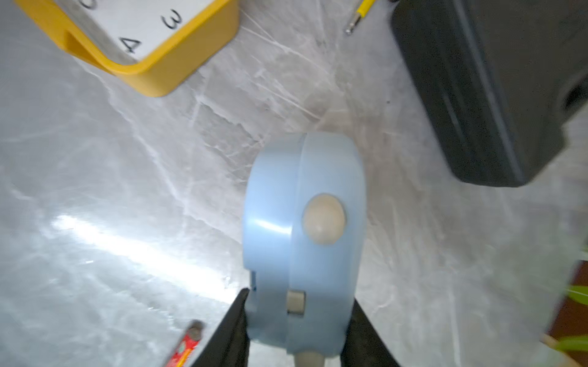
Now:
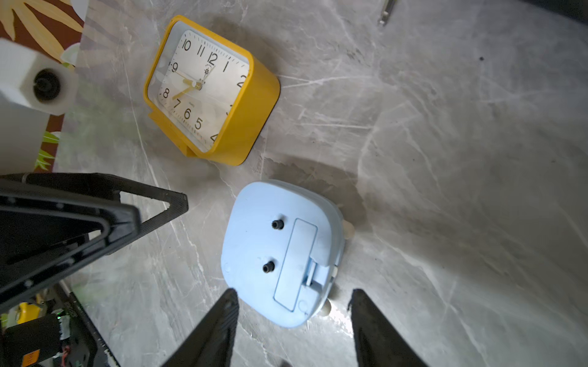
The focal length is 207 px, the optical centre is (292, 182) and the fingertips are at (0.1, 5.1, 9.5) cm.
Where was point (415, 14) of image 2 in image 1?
[367, 43]
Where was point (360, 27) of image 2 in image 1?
[331, 21]
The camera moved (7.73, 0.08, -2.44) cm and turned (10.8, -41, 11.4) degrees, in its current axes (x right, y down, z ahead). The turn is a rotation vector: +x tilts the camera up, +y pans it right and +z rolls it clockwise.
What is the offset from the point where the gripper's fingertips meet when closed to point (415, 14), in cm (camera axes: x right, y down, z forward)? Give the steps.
In image 1: (367, 43)
Lens distortion: small
Without the rotation = (367, 43) rotated by (-10.8, 41, -11.4) degrees = (556, -13)
Parallax in x = 556 − 415 = 141 px
Pixels from centre = 556 − 292 = 264 px
Depth = (focal length × move right − pixels from centre × move ahead) ÷ parallax = (207 × 7.73 − 264 × (-2.44)) ÷ 141 = (1600.11 − (-644.16)) ÷ 141 = 2244.27 ÷ 141 = 15.9 cm
Right of the camera ≈ 9.5 cm
Down from the camera ≈ -12.1 cm
Offset = (right, down, depth) − fingertips = (9.5, -12.1, 15.9) − (0.1, 5.1, 9.5) = (9.4, -17.2, 6.4) cm
Between the fingers? no
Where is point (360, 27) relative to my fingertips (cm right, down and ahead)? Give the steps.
In image 1: (331, 21)
Lens distortion: small
Without the rotation = (331, 21) rotated by (-10.8, 41, -11.4) degrees = (475, 4)
Parallax in x = 475 − 360 = 115 px
Pixels from centre = 475 − 292 = 183 px
Depth = (focal length × move right − pixels from centre × move ahead) ÷ parallax = (207 × 7.73 − 183 × (-2.44)) ÷ 115 = (1600.11 − (-446.52)) ÷ 115 = 2046.63 ÷ 115 = 17.8 cm
Right of the camera ≈ 5.9 cm
Down from the camera ≈ -12.5 cm
Offset = (right, down, depth) − fingertips = (5.9, -12.5, 17.8) − (0.1, 5.1, 9.5) = (5.8, -17.6, 8.3) cm
Between the fingers? no
